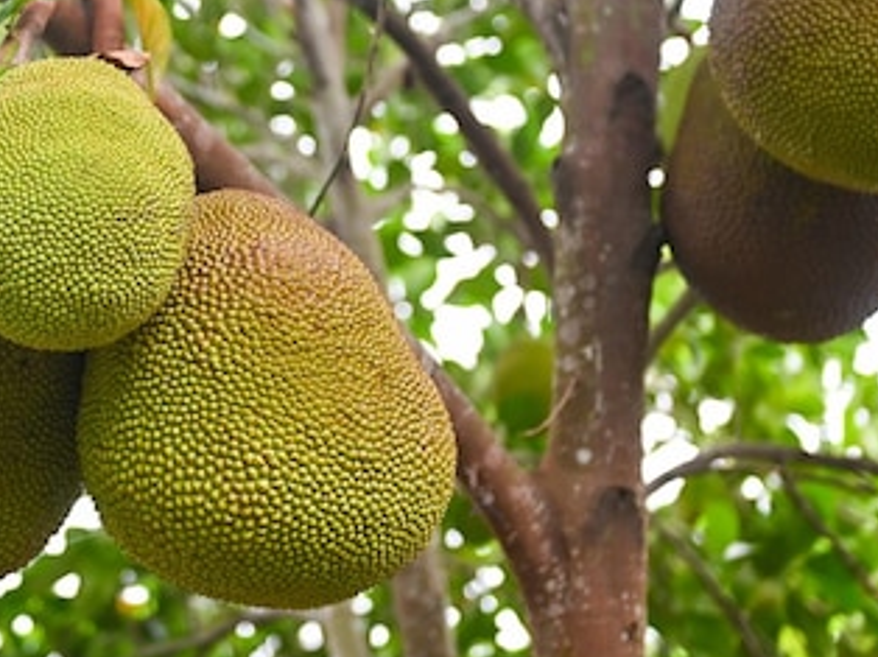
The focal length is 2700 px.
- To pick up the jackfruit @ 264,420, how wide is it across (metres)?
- 0.25 m
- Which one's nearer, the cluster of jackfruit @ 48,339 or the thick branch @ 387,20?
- the cluster of jackfruit
